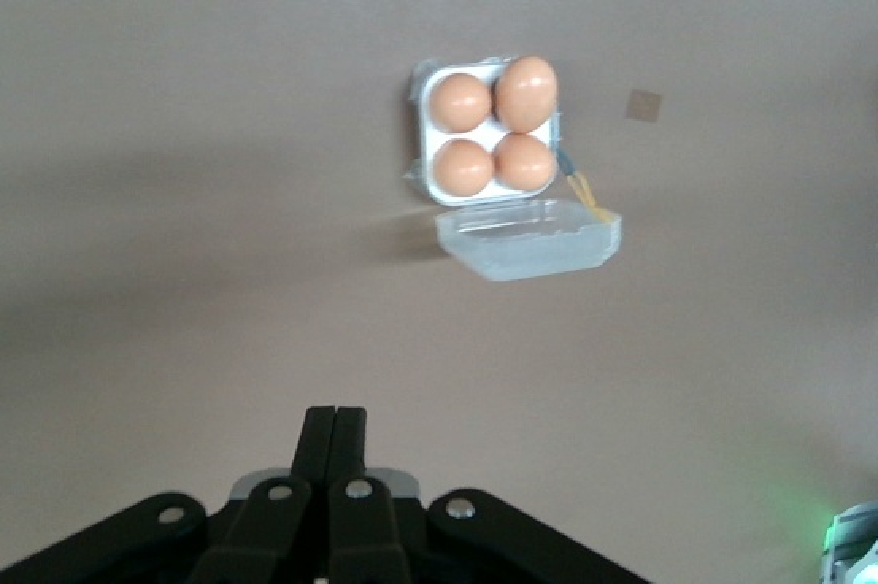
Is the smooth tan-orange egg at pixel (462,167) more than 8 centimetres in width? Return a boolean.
false
